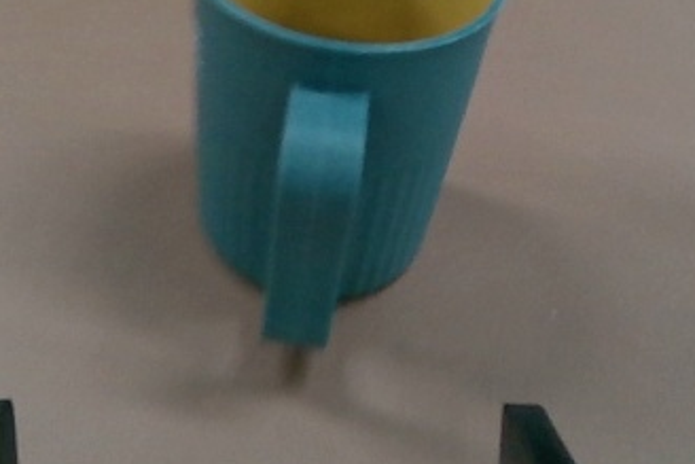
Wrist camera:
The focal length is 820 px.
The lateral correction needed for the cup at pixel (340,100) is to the right.
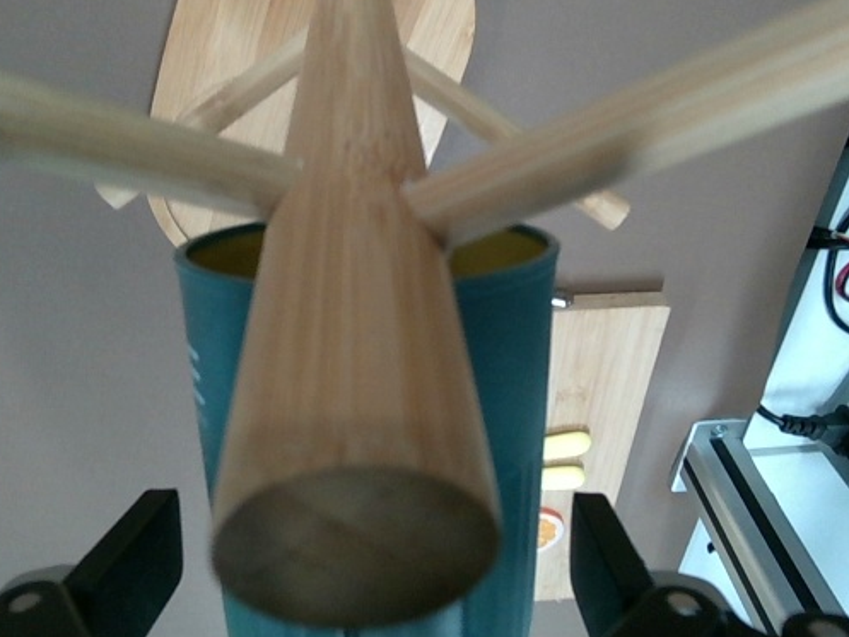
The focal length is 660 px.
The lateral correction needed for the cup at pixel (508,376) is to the right.
